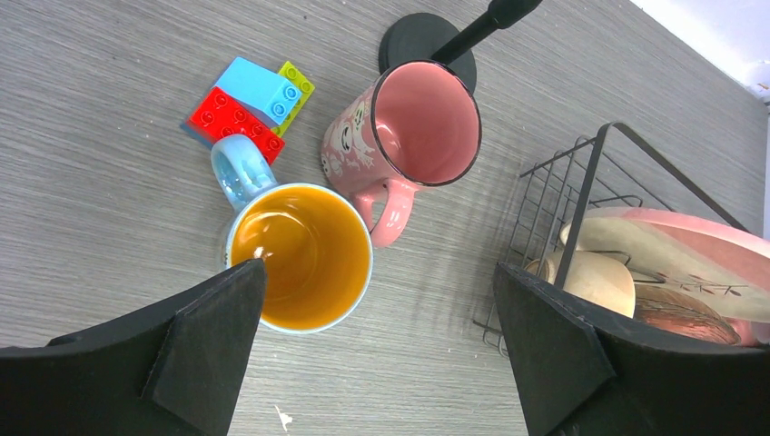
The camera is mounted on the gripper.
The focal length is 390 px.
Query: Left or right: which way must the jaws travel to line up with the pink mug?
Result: right
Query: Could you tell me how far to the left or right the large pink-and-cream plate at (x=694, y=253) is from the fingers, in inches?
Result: right 10.4 inches
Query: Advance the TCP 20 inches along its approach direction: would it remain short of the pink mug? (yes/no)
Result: no
